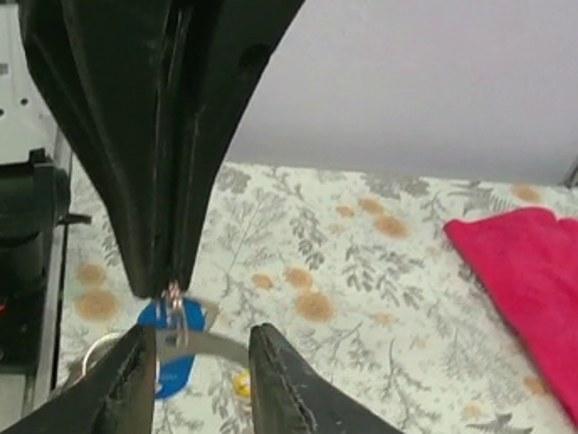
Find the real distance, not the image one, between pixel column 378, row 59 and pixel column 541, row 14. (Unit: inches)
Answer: 8.0 in
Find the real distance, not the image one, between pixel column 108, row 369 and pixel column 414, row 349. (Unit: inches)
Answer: 21.0 in
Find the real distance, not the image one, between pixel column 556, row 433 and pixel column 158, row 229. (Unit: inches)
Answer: 20.2 in
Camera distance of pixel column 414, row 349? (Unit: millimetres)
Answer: 613 mm
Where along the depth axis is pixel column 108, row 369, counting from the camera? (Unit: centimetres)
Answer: 10.7 cm
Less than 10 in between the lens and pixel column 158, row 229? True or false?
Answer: True
